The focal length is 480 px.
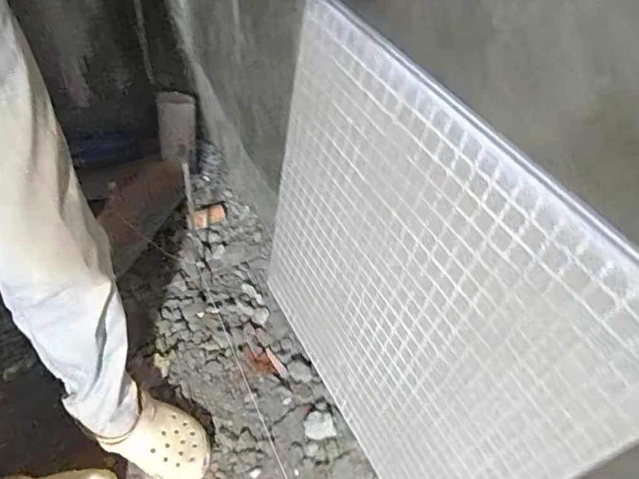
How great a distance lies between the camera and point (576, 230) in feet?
1.263

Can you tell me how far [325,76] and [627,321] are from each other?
0.452 meters

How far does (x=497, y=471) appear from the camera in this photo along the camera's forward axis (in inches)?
20.48

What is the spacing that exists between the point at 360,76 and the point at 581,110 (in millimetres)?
267

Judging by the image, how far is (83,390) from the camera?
0.657 m

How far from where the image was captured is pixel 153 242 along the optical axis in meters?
1.057

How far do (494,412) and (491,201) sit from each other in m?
0.224

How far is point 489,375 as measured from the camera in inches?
19.70

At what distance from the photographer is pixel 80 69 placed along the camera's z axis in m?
1.074

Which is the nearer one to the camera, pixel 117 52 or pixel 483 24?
pixel 483 24

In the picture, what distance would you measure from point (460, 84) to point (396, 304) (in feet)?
0.905

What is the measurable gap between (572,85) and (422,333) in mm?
315

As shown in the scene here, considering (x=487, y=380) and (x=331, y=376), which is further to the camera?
(x=331, y=376)

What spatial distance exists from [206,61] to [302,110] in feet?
1.666

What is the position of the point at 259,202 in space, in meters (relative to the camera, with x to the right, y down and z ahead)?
(-0.137, -0.079, 1.098)

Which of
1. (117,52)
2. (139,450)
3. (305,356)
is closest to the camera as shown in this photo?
(139,450)

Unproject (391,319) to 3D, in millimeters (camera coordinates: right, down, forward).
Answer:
(94, 108, 642)

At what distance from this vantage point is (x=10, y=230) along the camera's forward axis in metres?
0.460

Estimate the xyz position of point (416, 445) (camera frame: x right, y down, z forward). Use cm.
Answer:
(13.2, 28.3, 64.9)

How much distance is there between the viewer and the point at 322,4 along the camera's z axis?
2.036 ft

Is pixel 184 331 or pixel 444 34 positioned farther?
pixel 184 331

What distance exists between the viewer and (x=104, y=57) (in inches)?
42.79

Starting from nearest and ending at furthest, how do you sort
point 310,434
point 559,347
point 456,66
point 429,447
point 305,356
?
1. point 559,347
2. point 456,66
3. point 429,447
4. point 310,434
5. point 305,356
